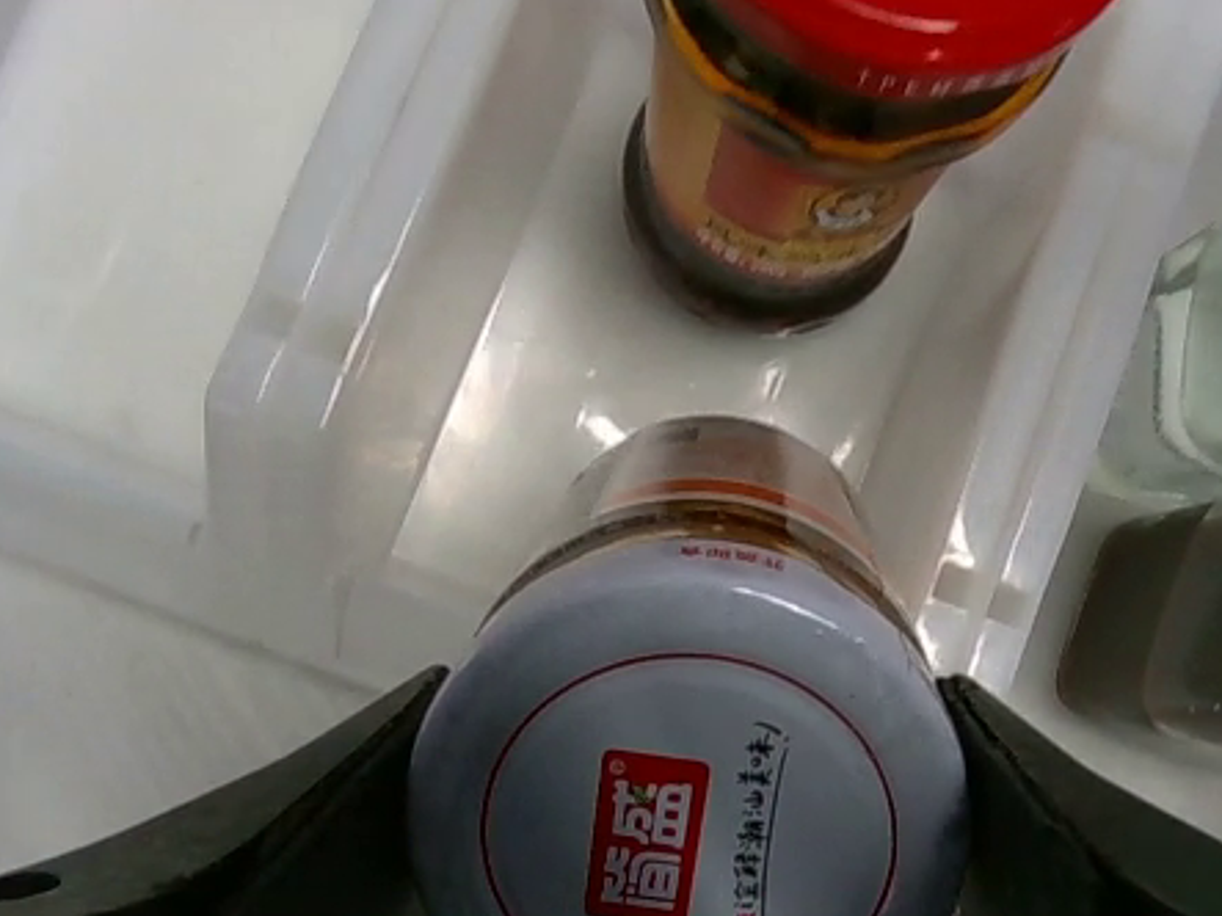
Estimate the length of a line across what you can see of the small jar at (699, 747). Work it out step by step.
Physical span ≈ 5.6 cm
Edge pixels: (418, 874), (916, 651)
Span in pixels = √((916 − 418)² + (874 − 651)²) = 546 px
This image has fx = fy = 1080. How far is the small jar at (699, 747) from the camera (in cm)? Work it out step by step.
Distance = focal length × physical span / span in pixels = 1080 × 5.6 / 546 = 11.1 cm
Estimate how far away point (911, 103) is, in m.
0.142
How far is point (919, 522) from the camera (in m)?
0.197
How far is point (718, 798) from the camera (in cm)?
10.7
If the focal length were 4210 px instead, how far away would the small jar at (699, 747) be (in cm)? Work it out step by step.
Distance = focal length × physical span / span in pixels = 4210 × 5.6 / 546 = 43.2 cm
